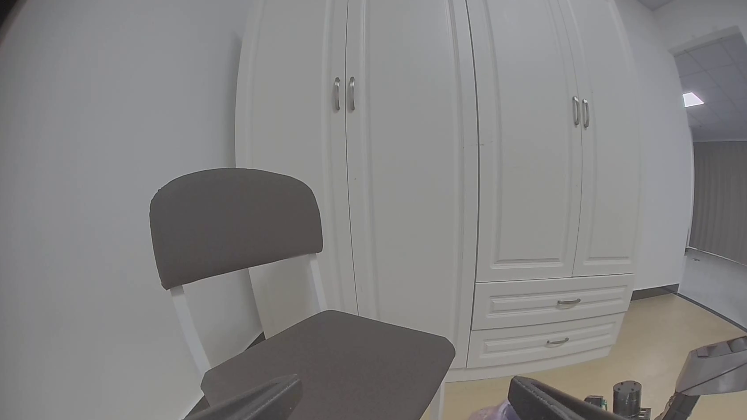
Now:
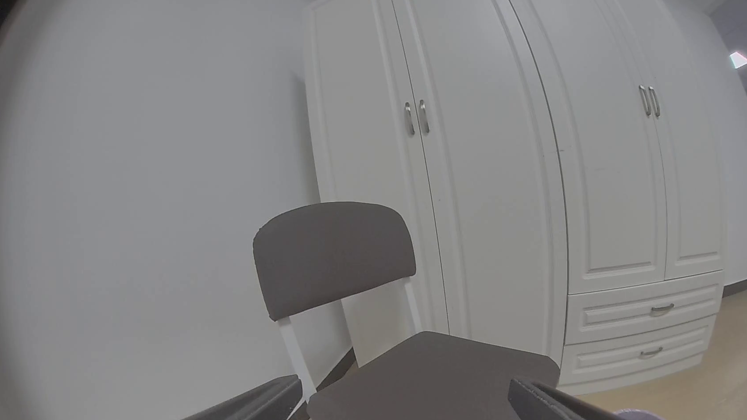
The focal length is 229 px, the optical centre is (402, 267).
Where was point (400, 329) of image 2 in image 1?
[306, 308]
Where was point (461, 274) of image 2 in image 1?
[371, 255]
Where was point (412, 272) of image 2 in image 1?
[319, 249]
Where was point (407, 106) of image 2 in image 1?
[337, 81]
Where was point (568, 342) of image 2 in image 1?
[475, 327]
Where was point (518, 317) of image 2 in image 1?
[426, 301]
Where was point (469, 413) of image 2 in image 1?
[358, 388]
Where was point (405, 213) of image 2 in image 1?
[318, 189]
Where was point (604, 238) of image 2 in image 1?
[514, 232]
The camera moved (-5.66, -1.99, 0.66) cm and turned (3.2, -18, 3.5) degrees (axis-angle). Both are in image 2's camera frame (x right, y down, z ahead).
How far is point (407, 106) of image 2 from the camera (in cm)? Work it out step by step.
Match in image 1: (337, 81)
Lens distortion: too large to triangulate
Depth ≈ 62.4 cm
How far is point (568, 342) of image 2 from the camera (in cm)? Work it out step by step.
Match in image 1: (475, 327)
Lens distortion: too large to triangulate
Depth ≈ 65.8 cm
